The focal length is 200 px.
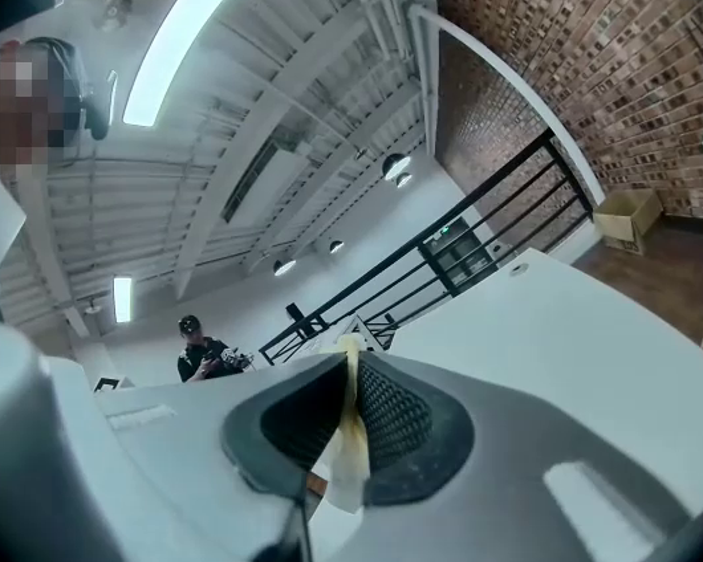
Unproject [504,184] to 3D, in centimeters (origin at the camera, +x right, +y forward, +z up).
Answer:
(220.9, 222.0, 132.3)

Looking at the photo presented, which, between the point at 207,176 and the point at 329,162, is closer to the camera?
the point at 207,176

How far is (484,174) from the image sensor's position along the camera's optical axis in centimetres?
259.8

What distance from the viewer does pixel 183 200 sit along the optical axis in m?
1.746

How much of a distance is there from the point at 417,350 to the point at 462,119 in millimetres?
2968

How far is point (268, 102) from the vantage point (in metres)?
1.230

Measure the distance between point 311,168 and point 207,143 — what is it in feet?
5.734

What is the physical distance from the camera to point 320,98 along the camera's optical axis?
5.380 feet

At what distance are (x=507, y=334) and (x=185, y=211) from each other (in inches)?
114.94

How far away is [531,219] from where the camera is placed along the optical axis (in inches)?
84.04

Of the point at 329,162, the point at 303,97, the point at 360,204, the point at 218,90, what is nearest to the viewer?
the point at 218,90

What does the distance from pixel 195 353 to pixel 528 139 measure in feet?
10.753

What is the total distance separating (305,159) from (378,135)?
180.6 cm

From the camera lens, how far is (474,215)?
177.18 inches

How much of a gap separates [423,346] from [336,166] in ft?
10.082

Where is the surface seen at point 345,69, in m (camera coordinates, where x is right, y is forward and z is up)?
(-0.080, 1.404, 2.174)

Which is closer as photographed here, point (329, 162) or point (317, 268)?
point (329, 162)

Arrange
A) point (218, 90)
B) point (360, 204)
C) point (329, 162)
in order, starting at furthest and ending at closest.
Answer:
1. point (360, 204)
2. point (329, 162)
3. point (218, 90)

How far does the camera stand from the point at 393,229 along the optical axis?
4537mm

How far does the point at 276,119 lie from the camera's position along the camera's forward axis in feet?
4.443

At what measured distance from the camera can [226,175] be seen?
1.646 m

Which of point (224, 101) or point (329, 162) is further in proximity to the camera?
point (329, 162)

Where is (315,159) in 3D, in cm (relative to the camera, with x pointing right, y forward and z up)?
(-57.5, 269.8, 184.4)
